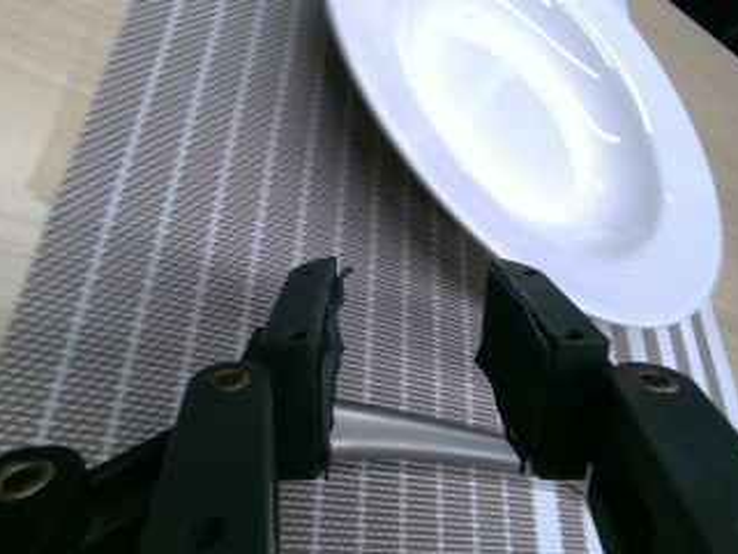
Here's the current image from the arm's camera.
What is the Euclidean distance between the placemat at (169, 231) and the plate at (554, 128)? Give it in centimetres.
It's about 19.3 cm.
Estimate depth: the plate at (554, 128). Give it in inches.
It's 9.7 in away.
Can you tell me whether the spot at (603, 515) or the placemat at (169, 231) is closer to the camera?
Should be the spot at (603, 515).
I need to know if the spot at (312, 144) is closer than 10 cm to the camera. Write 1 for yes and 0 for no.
0
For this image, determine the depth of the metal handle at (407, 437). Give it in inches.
Somewhere near 5.6 in.
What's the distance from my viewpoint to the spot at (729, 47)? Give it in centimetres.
I'd say 208.2 cm.
